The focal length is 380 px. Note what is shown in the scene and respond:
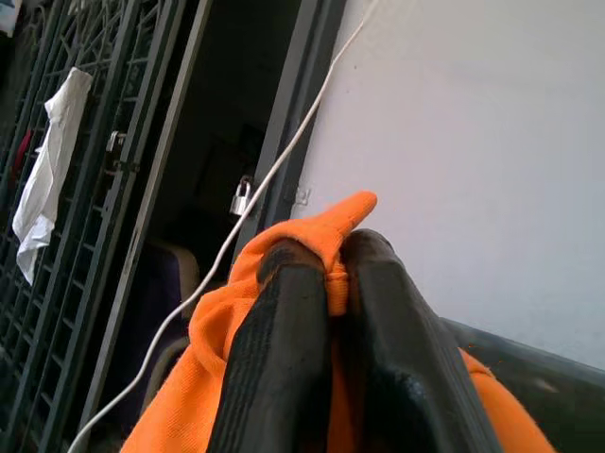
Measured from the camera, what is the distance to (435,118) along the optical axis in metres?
0.693

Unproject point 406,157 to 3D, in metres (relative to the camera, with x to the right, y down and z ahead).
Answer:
(0.196, -0.122, 0.712)

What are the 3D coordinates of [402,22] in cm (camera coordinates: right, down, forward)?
(20.8, -41.3, 78.0)

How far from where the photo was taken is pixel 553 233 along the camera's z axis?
0.547 metres

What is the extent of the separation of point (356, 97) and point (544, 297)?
0.516 m

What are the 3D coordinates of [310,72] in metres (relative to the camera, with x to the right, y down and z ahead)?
(0.021, -0.339, 0.857)

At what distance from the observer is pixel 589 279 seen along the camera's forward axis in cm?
51.1

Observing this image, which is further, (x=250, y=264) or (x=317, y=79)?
(x=317, y=79)

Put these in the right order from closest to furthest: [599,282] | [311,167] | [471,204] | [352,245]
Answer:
[352,245], [599,282], [471,204], [311,167]

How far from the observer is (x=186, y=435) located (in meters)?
0.079

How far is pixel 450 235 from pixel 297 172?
0.361 meters

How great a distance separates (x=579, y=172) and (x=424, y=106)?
0.278 meters

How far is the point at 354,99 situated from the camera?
815 millimetres

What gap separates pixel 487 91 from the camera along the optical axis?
2.123 feet

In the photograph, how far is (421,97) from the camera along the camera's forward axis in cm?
72.0

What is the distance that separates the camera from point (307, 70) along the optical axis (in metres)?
0.861

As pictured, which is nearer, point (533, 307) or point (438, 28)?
point (533, 307)

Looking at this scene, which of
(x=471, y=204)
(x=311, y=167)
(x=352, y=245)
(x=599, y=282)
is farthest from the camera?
(x=311, y=167)

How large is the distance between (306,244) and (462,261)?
593 mm

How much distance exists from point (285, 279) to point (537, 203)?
24.23 inches

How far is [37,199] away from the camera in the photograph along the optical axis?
1264 mm

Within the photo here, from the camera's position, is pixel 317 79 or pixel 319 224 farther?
pixel 317 79
